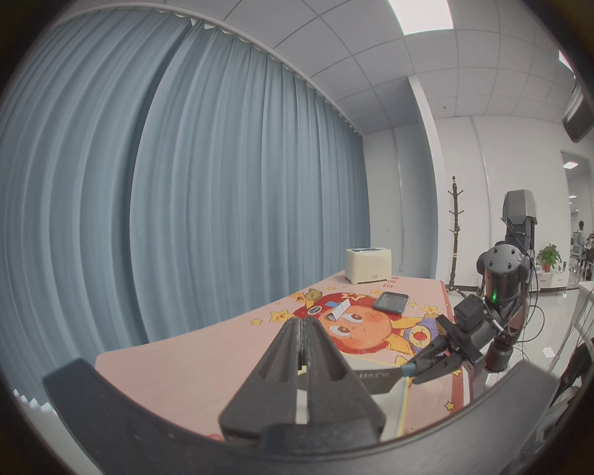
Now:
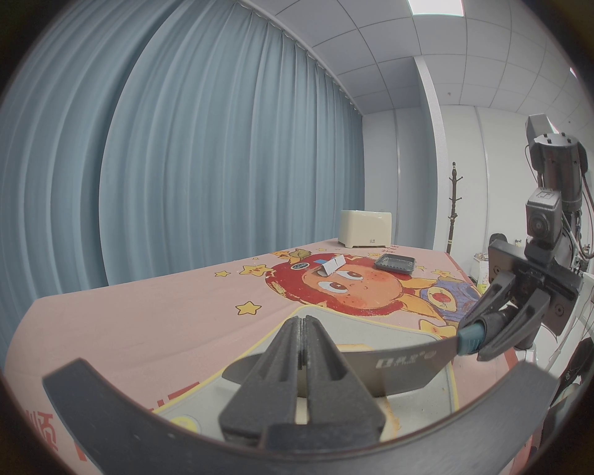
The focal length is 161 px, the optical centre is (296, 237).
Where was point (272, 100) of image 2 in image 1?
[277, 138]
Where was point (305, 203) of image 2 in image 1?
[313, 232]
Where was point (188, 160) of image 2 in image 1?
[207, 207]
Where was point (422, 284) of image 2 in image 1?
[408, 323]
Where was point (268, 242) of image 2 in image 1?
[281, 273]
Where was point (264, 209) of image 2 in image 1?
[276, 243]
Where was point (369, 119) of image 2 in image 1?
[369, 139]
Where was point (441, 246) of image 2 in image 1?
[445, 261]
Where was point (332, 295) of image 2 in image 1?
[339, 338]
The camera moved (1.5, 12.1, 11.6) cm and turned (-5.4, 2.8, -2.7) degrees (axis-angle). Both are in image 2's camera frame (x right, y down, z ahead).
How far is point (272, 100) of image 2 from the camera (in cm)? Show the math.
In image 1: (277, 138)
Lens distortion: too large to triangulate
Estimated depth: about 99.8 cm
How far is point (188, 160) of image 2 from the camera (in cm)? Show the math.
In image 1: (207, 207)
Lens distortion: too large to triangulate
Estimated depth: about 67.1 cm
